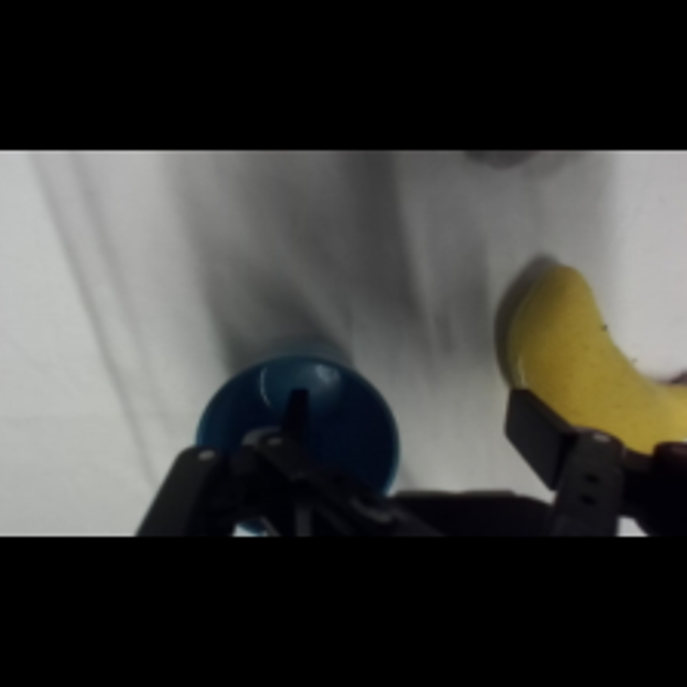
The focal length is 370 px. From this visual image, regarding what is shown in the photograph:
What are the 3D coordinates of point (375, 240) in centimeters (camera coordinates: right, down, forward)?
(1.7, -5.8, 19.9)

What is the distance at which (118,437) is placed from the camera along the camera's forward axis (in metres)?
0.216

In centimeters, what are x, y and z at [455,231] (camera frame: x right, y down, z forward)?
(6.0, -6.3, 20.0)

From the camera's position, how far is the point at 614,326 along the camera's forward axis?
21.9 centimetres

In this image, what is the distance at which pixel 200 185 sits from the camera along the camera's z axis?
0.614 ft

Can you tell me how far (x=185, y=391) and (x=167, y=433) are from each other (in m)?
0.030

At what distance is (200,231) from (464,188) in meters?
0.140

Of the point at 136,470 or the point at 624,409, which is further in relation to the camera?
the point at 136,470

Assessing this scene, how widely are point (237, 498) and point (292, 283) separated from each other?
126 mm

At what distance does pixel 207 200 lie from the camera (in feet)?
0.620

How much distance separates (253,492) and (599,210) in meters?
0.224

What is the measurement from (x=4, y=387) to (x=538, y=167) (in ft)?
1.027

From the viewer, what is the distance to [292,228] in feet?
0.638

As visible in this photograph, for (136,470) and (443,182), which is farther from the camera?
(136,470)

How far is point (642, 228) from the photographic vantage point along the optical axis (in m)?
0.206

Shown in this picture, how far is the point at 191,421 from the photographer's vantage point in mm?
216

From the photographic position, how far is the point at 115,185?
18.5 centimetres

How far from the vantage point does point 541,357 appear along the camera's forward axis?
186 millimetres

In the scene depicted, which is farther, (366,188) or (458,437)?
(458,437)

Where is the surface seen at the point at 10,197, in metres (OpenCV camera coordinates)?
(-0.165, -0.075, 0.183)

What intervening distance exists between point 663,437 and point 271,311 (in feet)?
0.714
